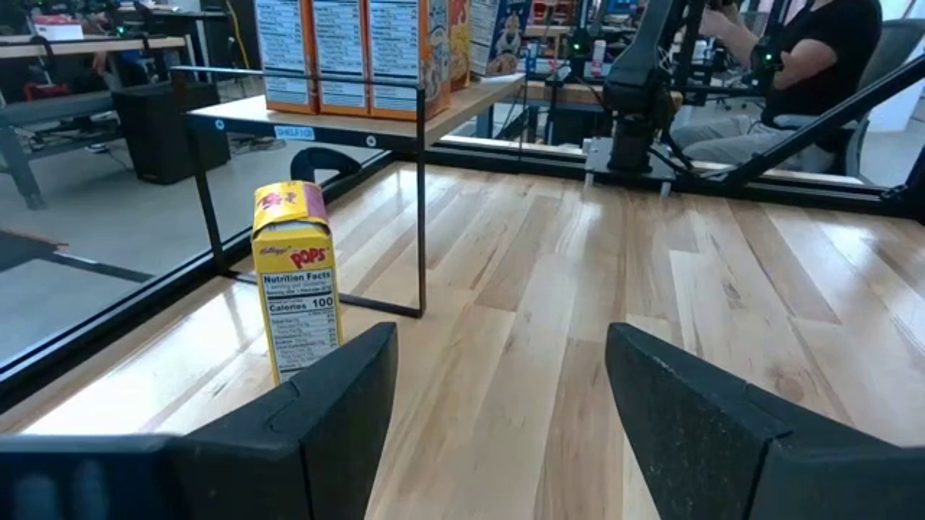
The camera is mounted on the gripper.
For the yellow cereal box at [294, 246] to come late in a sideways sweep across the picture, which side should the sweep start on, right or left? right
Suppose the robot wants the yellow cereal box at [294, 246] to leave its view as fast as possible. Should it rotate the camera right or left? right
